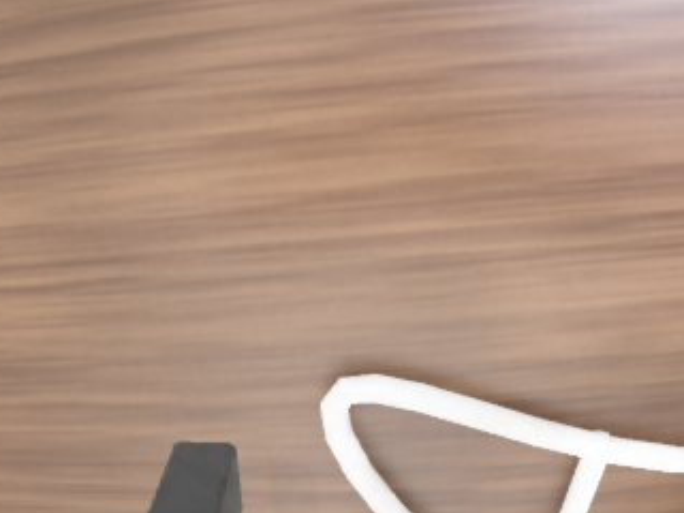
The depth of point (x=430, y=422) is 20 centimetres.
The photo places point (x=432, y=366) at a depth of 19 centimetres.
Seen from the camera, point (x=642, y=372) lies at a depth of 19 centimetres.
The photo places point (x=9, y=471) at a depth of 21 centimetres.
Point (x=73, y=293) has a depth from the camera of 19 centimetres.
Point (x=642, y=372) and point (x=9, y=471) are 15 centimetres apart.
